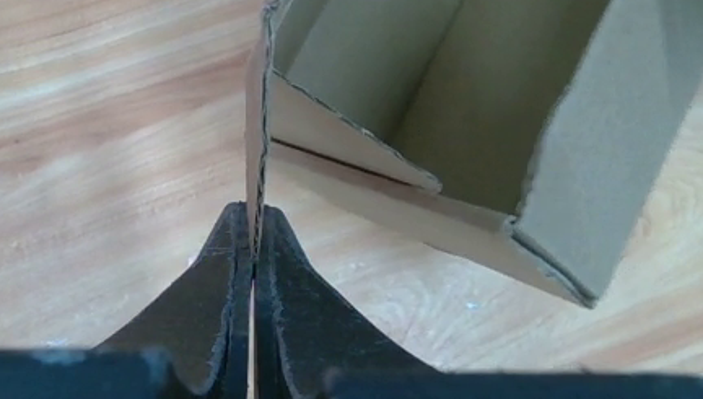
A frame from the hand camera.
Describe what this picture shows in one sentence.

A dark gripper is pinching a flap of an open, empty-looking cardboard box on a surface with a wood-grain look.

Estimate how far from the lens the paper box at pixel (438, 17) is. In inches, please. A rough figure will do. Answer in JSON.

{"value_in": 10}

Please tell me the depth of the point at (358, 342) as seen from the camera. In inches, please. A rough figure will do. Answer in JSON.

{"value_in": 3}

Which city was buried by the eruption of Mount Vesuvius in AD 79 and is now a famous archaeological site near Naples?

The city was Pompeii.

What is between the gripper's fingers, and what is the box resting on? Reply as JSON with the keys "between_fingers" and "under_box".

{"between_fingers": "cardboard flap", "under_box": "wood-grain surface"}

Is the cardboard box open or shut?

Open

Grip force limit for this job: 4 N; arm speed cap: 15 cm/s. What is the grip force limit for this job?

4 N

